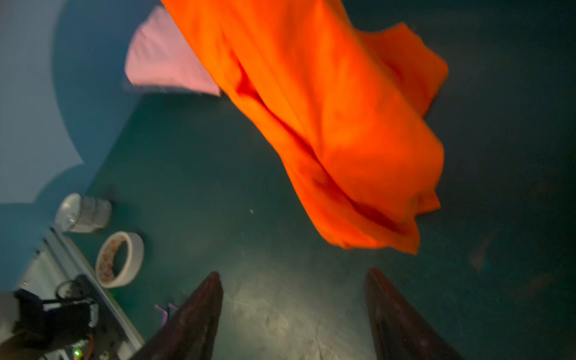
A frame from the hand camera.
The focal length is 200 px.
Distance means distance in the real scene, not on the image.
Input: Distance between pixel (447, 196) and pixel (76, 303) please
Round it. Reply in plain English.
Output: Measured in 3D, the distance from pixel (447, 196) to pixel (76, 303) is 64 cm.
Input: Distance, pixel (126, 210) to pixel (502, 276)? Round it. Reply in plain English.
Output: A string stretched from pixel (126, 210) to pixel (502, 276) would measure 66 cm.
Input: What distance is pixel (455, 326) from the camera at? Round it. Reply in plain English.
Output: The range from the camera to pixel (455, 326) is 23 cm.
